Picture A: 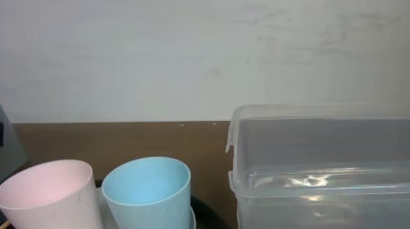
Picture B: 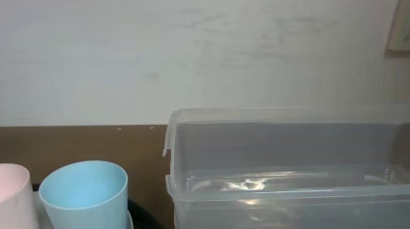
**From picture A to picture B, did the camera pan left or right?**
right

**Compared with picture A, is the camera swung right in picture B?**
yes

